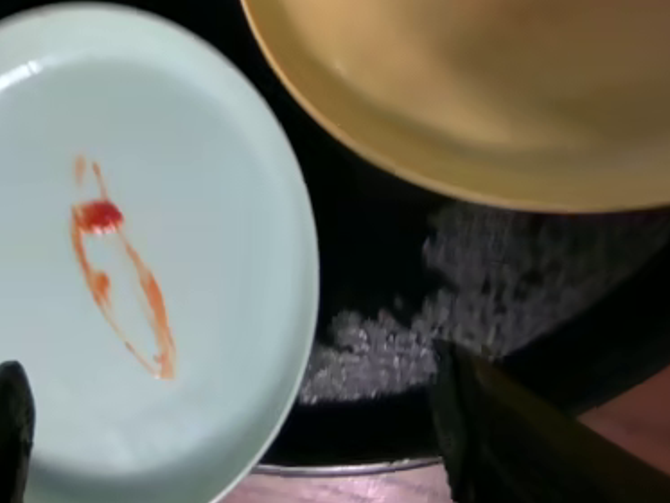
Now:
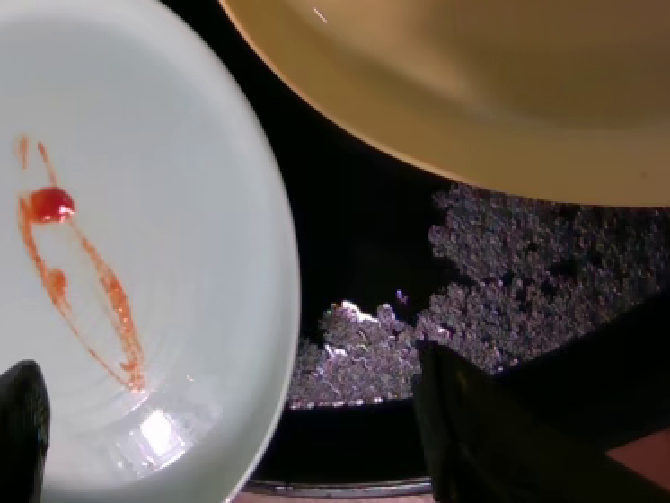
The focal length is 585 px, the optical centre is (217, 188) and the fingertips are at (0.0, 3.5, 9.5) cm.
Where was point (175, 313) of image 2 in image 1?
[205, 312]
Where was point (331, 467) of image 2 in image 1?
[335, 451]
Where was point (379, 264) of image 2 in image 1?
[379, 275]
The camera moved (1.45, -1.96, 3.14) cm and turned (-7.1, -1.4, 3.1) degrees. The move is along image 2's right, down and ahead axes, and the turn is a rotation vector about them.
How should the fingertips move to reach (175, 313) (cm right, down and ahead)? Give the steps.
In image 1: (205, 312)
Lens distortion: small
With the camera's turn undone = (205, 312) rotated by (7.1, 1.4, -3.1) degrees = (224, 238)
Shift in y = 238 - 313 = -75 px
Pixels from centre = 238 - 188 = 50 px
Depth = (focal length * move down - pixels from centre * move ahead) / shift = (585 * (-1.96) - 50 * 3.14) / (-75) = (-1146.6 - 157) / (-75) = -1303.6 / (-75) = 17.4 cm
Right of the camera = (x - centre x) * depth / focal length = (175 - 217) * 17.4 / 585 = -1.2 cm
Down from the camera = (y - centre y) * depth / focal length = (313 - 188) * 17.4 / 585 = 3.7 cm
Offset = (right, down, depth) - fingertips = (-1.2, 3.7, 17.4) - (0.0, 3.5, 9.5) = (-1.2, 0.2, 7.9) cm
Between the fingers? no
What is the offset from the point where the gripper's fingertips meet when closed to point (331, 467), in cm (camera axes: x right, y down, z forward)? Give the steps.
In image 1: (335, 451)
Lens distortion: small
With the camera's turn undone = (335, 451) rotated by (7.1, 1.4, -3.1) degrees = (356, 362)
Shift in y = 362 - 467 = -105 px
Pixels from centre = 362 - 188 = 174 px
Depth = (focal length * move down - pixels from centre * move ahead) / shift = (585 * (-1.96) - 174 * 3.14) / (-105) = (-1146.6 - 546.36) / (-105) = -1692.96 / (-105) = 16.1 cm
Right of the camera = (x - centre x) * depth / focal length = (331 - 217) * 16.1 / 585 = 3.1 cm
Down from the camera = (y - centre y) * depth / focal length = (467 - 188) * 16.1 / 585 = 7.7 cm
Offset = (right, down, depth) - fingertips = (3.1, 7.7, 16.1) - (0.0, 3.5, 9.5) = (3.1, 4.2, 6.6) cm
Between the fingers? no
